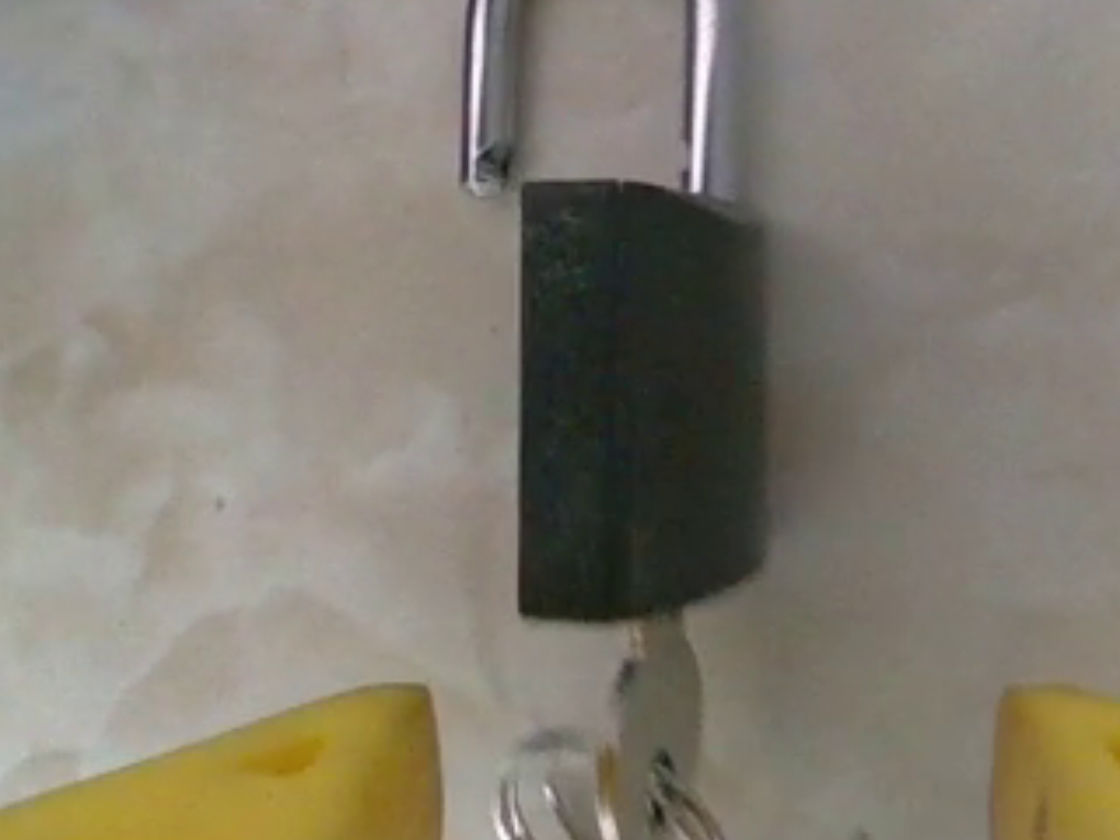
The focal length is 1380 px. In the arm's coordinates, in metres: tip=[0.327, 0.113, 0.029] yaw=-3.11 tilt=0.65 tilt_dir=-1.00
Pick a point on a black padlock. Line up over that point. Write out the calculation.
Black padlock: at (642, 274)
Where the gripper would land: (806, 688)
Offset right in the picture ≈ -0.003 m
Offset up in the picture ≈ 0.032 m
Picture right, in the arm's axes = (cos(yaw), sin(yaw)) = (cos(-3.11), sin(-3.11)) = (-1.000, -0.032)
Picture up, in the arm's axes = (-sin(yaw), cos(yaw)) = (0.032, -1.000)
Move = offset right × picture right + offset up × picture up = -0.003 × (-1.000, -0.032) + 0.032 × (0.032, -1.000) = (0.004, -0.032) m
Goal = tip + move = (0.327, 0.113) + (0.004, -0.032) = (0.331, 0.081) m
Length of the move = √(0.004² + (-0.032)²) = 0.032 m
Lined up before moving (within 0.02 m)? 0.032 ≥ 0.02, so no
